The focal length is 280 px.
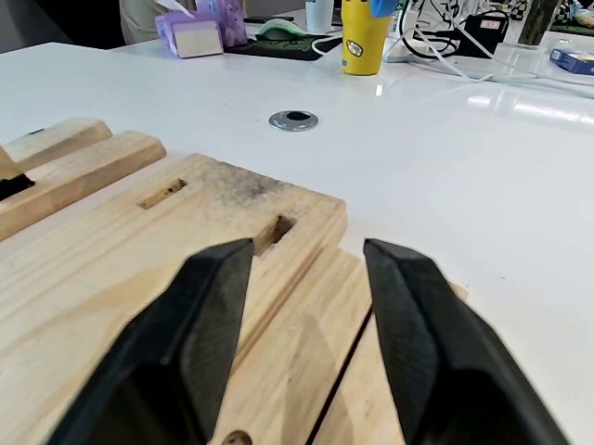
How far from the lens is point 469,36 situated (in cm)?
55.5

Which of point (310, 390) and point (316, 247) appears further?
point (316, 247)

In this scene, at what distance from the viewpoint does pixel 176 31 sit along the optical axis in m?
0.542

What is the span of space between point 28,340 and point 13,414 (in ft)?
0.097

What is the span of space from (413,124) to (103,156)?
32.0 cm

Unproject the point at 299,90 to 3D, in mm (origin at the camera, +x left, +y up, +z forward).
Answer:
(2, 223, 425)

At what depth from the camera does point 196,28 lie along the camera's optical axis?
55.4cm

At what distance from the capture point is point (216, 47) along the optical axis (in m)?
0.591

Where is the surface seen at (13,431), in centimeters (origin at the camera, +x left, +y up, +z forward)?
(9.7, -6.5, 9.1)

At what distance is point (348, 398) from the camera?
0.330ft

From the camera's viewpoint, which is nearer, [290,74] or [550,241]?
[550,241]

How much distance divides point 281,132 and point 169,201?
0.575ft

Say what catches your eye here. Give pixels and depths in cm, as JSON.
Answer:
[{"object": "seat board", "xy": [140, 250], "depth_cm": 15.0}]

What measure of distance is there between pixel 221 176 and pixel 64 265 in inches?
4.14

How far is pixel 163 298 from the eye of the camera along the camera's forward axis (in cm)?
6.4

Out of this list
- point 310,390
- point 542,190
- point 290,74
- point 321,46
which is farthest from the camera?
point 321,46

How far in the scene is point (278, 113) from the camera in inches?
13.75

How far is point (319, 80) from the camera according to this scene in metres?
0.463
